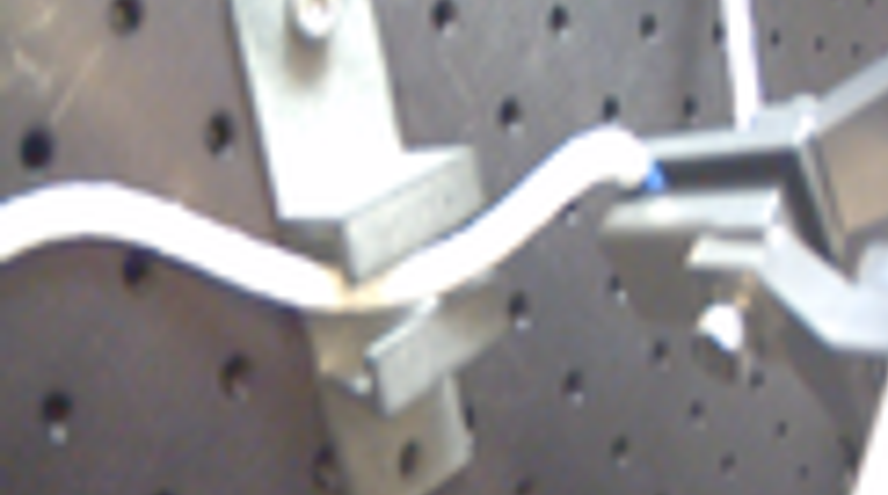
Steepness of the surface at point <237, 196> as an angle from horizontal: 0°
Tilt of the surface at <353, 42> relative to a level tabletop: 1°
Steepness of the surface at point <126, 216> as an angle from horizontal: 2°
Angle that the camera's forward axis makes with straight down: 35°
